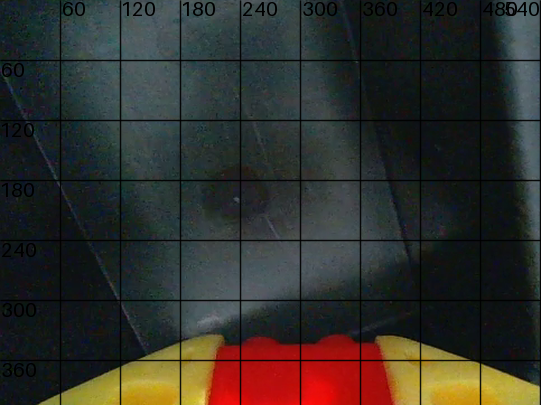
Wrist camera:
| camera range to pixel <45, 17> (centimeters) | 12.2 |
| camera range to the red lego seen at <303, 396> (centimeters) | 7.0 |
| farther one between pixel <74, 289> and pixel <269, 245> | pixel <269, 245> |
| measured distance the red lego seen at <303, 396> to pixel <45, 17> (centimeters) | 11.7 |
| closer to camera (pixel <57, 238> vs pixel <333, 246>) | pixel <57, 238> |
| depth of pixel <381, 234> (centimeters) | 15.0 |
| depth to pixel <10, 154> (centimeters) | 11.5 |
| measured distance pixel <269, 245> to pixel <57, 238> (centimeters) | 6.3 |
